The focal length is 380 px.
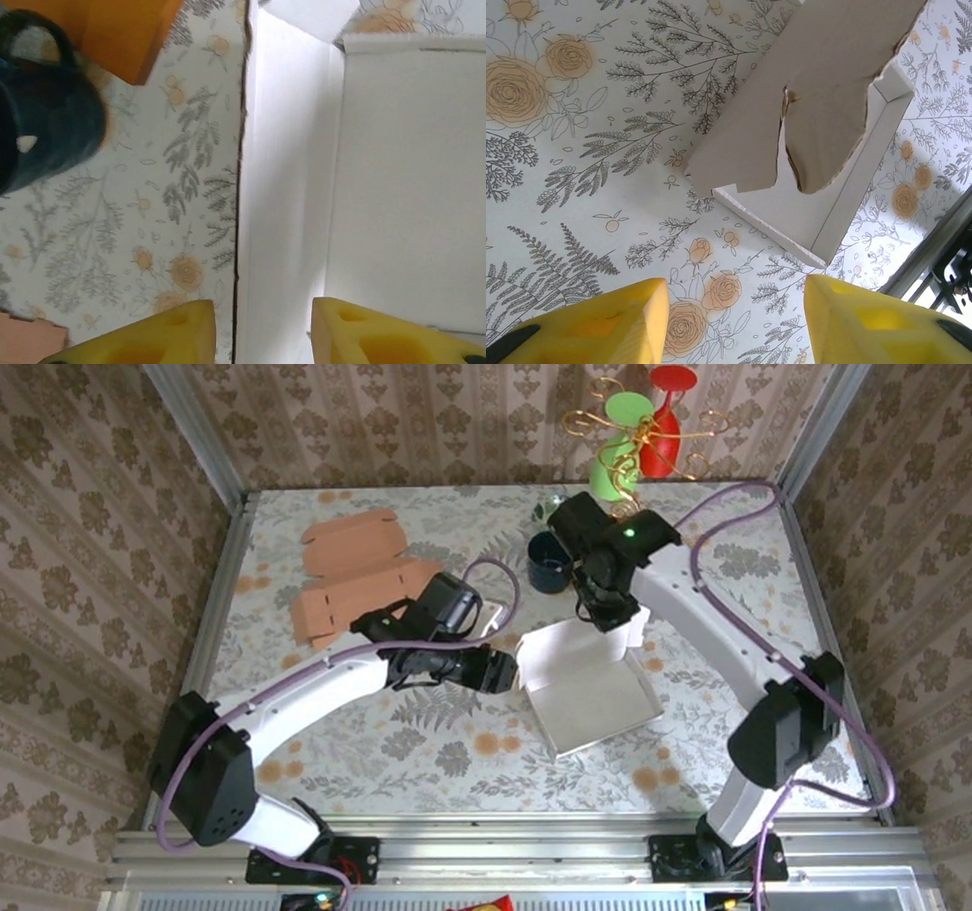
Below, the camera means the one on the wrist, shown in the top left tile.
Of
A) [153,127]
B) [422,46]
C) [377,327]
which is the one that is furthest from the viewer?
[153,127]

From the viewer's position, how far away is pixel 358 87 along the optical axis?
237 mm

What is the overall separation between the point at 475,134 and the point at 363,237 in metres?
0.10

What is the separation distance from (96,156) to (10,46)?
0.11m

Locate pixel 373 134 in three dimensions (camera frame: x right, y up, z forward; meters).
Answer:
(0.083, 0.031, 0.241)

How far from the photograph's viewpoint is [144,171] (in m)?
0.30

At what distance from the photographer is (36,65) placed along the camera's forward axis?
0.822ft

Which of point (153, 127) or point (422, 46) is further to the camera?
point (153, 127)

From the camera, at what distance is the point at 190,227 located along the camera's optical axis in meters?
0.30

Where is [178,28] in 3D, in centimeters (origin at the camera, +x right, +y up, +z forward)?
(-4.5, 10.6, 26.3)

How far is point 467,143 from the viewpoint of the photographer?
0.23 m

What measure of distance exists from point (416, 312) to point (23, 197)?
1.081 feet

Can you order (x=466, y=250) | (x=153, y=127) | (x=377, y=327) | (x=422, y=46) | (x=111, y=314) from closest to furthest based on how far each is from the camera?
(x=377, y=327) < (x=422, y=46) < (x=466, y=250) < (x=153, y=127) < (x=111, y=314)

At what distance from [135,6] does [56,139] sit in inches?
3.94

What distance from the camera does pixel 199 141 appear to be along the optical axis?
0.28 meters

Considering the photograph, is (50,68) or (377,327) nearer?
(377,327)

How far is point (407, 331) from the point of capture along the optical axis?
7.2cm

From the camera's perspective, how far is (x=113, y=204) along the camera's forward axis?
0.32 m

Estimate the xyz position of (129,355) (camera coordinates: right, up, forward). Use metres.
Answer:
(-0.021, -0.033, 0.073)

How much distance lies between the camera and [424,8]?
0.22 metres

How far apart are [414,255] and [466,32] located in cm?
14.3

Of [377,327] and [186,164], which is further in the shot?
[186,164]

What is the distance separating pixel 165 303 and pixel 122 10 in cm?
22.8
